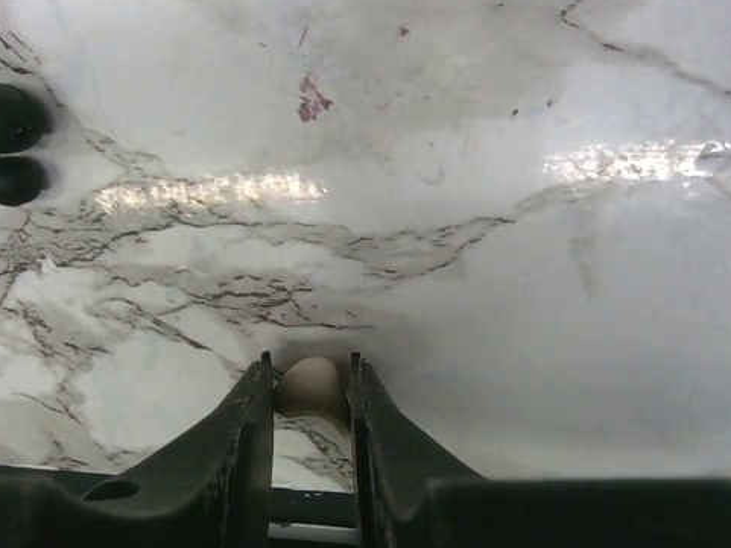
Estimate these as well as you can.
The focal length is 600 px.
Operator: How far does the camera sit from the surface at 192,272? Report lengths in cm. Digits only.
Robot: 15
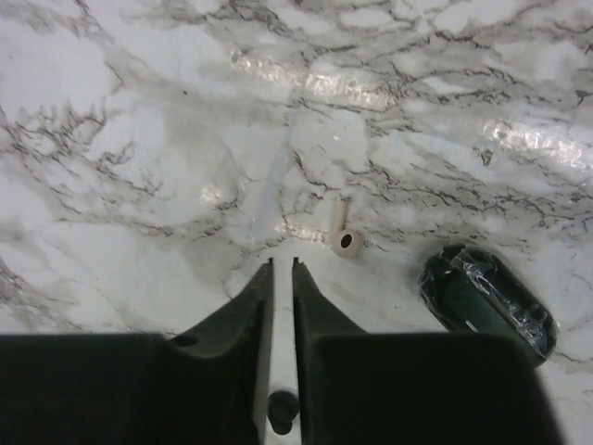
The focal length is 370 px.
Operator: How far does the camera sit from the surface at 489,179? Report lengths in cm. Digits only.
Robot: 17
